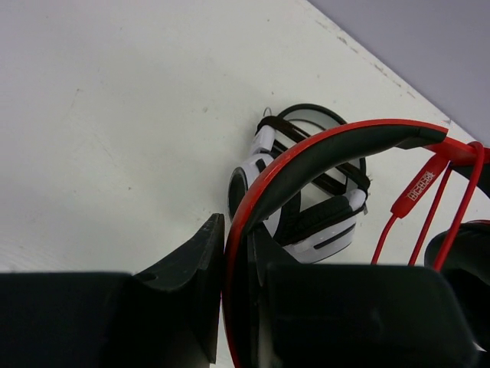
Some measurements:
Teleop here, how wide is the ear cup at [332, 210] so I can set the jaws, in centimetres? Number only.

2.5

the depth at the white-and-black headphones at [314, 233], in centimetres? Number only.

29.3

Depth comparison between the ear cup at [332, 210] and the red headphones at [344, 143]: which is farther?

ear cup

